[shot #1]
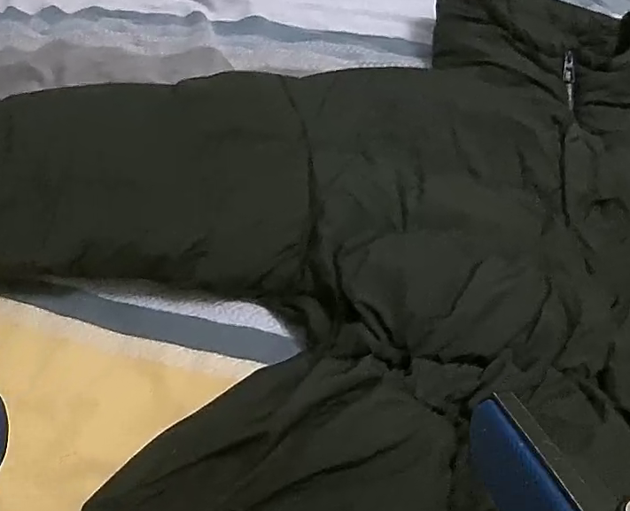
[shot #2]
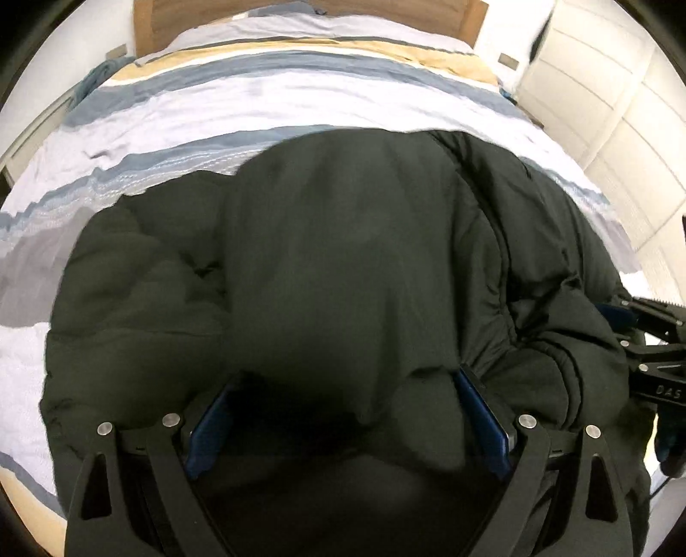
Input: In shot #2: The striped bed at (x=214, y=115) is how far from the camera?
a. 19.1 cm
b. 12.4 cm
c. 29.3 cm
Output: c
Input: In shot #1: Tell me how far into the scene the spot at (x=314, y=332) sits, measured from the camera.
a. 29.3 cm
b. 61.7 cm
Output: a
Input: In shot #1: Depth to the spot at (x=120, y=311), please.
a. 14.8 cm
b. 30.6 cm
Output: b
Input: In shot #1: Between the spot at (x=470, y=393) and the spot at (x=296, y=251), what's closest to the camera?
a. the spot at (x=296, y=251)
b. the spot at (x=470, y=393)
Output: b
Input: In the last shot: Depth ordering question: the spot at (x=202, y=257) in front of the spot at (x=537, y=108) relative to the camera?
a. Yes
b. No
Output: a
